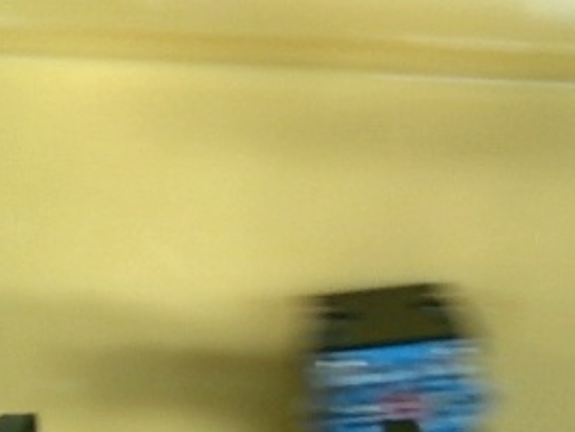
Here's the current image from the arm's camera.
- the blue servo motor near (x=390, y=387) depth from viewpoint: 17 cm
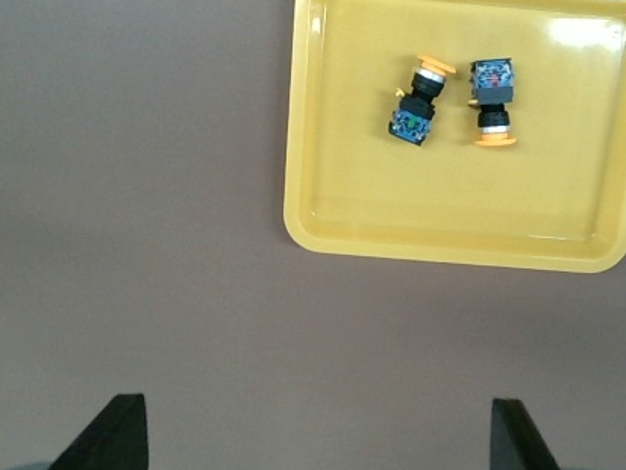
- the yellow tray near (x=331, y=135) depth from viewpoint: 56 cm
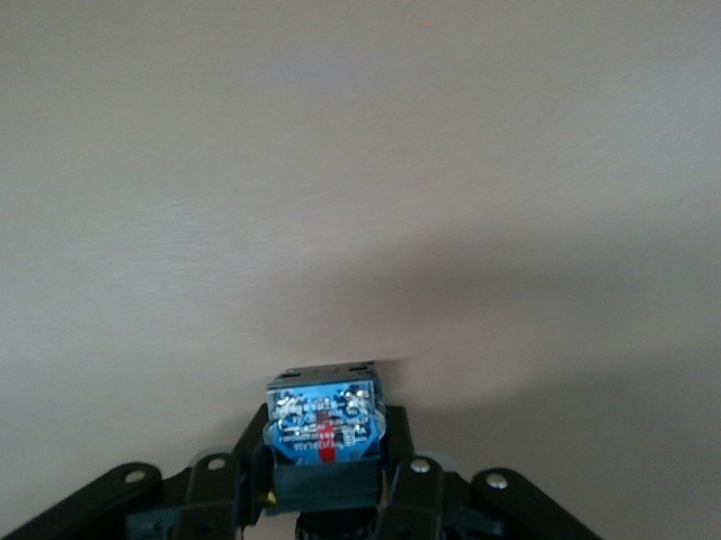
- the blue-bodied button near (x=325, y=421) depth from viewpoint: 13 cm
